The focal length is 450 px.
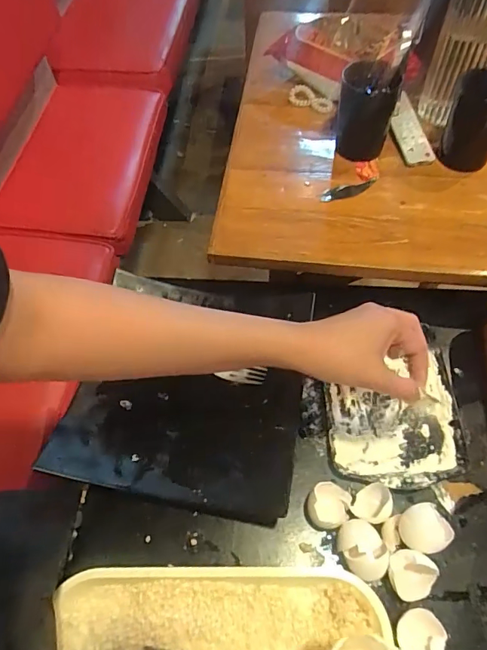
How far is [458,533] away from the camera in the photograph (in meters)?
0.43

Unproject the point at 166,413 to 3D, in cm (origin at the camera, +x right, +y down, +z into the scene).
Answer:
(-8.6, 9.8, 50.1)

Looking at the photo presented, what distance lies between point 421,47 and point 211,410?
1.800 feet

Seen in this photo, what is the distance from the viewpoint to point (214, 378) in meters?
0.52

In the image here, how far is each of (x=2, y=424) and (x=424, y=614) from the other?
64.0 cm

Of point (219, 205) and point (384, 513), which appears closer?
point (384, 513)

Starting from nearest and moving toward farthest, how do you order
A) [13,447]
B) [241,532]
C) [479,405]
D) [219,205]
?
[241,532] < [479,405] < [219,205] < [13,447]

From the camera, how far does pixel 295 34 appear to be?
65.5 centimetres

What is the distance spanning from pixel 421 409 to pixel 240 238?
292 millimetres

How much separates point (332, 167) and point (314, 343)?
1.150ft

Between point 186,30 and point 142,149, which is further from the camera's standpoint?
point 186,30

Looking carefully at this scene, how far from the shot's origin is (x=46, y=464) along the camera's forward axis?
0.44 metres

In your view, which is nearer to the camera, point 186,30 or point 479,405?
point 479,405

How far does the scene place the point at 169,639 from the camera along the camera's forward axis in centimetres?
39.0

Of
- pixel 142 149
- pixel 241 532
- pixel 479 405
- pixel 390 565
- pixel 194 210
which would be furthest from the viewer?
pixel 194 210

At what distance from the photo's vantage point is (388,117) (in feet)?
1.89

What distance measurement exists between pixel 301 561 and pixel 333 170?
47.4 cm

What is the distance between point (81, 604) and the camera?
16.27 inches

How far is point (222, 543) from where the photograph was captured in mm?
441

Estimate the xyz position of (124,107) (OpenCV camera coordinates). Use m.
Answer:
(-0.309, -0.566, 1.174)

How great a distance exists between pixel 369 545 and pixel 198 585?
16.0cm

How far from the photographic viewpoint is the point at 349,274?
1.759 feet

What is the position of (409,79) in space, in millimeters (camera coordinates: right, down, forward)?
(238, -351, 645)
